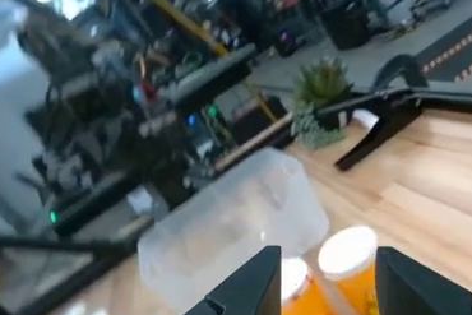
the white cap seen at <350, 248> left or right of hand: Right
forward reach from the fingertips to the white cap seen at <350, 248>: 6.4 inches
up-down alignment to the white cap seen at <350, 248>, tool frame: Down: 3.3 inches
